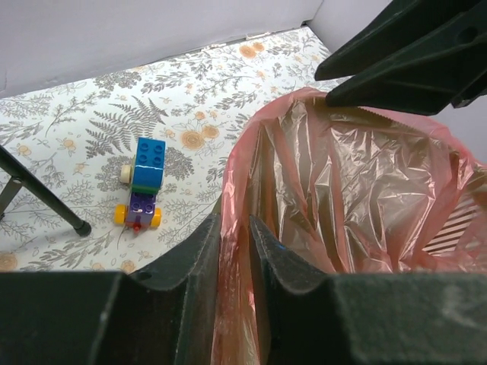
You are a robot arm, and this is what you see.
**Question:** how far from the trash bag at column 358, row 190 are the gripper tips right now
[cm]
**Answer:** 10.5 centimetres

